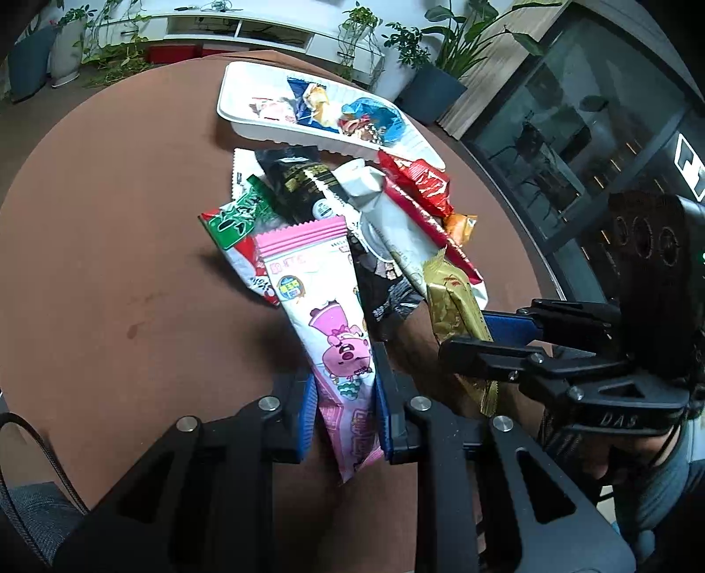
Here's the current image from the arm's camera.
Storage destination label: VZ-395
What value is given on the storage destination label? The storage destination label gives the value VZ-395.
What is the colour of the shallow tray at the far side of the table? White
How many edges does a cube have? Twelve edges
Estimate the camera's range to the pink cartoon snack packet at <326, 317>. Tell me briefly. 0.098 m.
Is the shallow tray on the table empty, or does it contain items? The tray contains several wrapped items.
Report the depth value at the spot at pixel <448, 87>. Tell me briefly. Looks like 1.757 m.
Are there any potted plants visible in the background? Yes, there are potted plants in the background.
